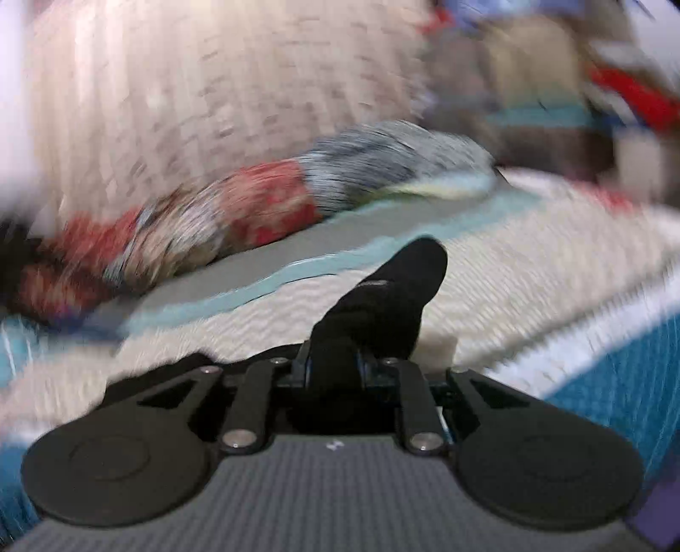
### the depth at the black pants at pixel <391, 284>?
15.4 centimeters

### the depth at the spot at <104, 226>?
110.0 centimeters

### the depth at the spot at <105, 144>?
122.2 centimeters

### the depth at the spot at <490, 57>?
63.9 centimeters

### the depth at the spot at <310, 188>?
83.3 centimeters

